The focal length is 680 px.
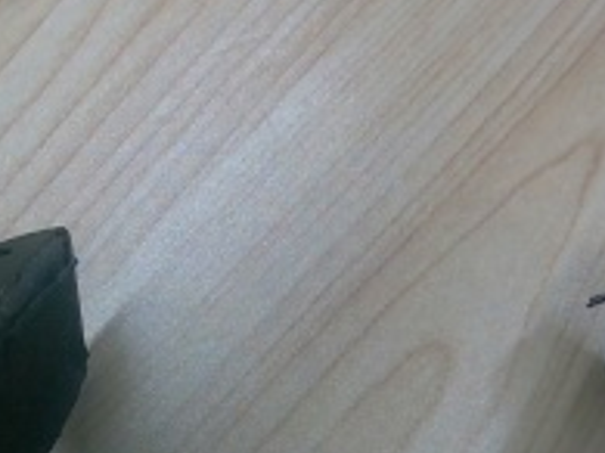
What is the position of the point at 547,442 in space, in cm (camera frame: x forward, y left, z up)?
(9.5, -3.5, -3.1)

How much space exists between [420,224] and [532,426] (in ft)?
0.118

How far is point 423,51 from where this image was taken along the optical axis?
130mm

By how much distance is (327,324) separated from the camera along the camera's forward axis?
10.3 cm

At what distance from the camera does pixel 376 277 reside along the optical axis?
0.107 m

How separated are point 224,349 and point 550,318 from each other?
51 millimetres

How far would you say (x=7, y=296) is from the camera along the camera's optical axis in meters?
0.073

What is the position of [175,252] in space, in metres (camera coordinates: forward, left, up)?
(0.109, 0.021, -0.004)

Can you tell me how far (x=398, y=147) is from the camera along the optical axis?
11.9cm

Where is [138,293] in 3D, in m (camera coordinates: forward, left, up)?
(0.106, 0.026, -0.011)

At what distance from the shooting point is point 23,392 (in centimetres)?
7.3

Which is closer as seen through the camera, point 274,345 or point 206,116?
point 274,345

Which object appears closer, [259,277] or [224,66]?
[259,277]

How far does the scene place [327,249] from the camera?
10.9cm

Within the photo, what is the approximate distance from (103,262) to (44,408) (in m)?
0.034

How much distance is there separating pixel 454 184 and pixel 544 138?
20 mm

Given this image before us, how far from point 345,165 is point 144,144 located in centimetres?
3.5

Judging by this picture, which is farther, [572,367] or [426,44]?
[426,44]

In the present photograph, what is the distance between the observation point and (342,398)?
9.8 centimetres

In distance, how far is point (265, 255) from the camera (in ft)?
0.357
